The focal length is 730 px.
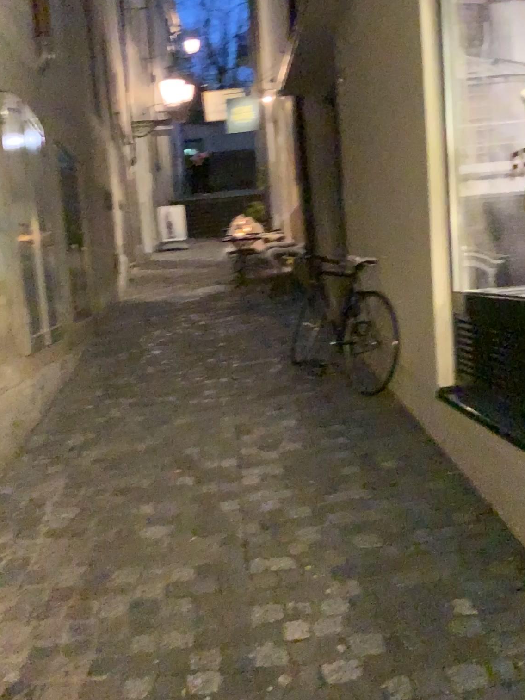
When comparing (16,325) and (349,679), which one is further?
(16,325)

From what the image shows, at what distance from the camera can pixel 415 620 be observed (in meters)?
2.29

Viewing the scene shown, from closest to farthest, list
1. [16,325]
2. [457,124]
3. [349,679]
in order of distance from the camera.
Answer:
1. [349,679]
2. [457,124]
3. [16,325]

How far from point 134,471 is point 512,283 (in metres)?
2.08

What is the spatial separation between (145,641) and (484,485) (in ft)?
4.84

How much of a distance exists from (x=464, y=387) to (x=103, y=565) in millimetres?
1685

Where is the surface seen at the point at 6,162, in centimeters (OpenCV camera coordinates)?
(-156, -114, 442)

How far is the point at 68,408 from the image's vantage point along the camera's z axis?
4.73 meters

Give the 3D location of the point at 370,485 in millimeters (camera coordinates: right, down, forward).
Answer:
(483, 606, 3322)

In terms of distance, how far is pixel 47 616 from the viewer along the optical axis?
2.41 meters

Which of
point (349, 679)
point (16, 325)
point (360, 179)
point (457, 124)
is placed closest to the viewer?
point (349, 679)

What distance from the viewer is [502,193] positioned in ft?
11.6

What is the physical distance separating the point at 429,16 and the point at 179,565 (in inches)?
103

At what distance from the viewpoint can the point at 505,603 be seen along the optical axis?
7.64 ft

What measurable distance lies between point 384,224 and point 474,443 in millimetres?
1731

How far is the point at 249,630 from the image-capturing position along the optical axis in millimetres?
2320

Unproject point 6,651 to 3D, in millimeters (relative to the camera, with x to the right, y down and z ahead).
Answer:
(-783, 922, 2225)

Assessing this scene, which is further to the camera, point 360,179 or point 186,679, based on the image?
point 360,179

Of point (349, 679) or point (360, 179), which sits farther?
point (360, 179)

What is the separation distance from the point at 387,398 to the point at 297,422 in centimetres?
61

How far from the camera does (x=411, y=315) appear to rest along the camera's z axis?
13.0ft

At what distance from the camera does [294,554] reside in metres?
2.77

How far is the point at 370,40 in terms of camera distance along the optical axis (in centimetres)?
433
